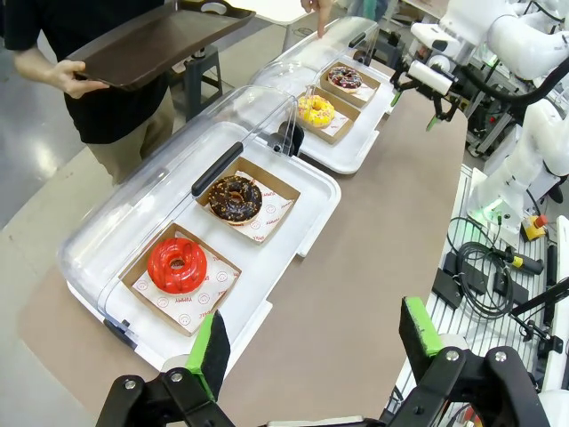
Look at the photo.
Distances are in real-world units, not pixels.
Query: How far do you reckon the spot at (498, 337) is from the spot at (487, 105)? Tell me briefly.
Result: They're about 249.3cm apart.
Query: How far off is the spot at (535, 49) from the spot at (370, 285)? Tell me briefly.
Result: About 51.9cm apart.
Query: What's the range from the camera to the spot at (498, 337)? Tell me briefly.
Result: I'd say 68.4cm.
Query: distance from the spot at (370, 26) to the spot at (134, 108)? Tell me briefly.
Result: Best guess: 63.8cm.
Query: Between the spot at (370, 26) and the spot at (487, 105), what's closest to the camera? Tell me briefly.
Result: The spot at (370, 26) is closest.
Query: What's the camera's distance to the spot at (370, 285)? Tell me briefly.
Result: It's roughly 54.9cm from the lens.
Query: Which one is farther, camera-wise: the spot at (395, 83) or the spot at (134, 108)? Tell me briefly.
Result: The spot at (134, 108) is further.
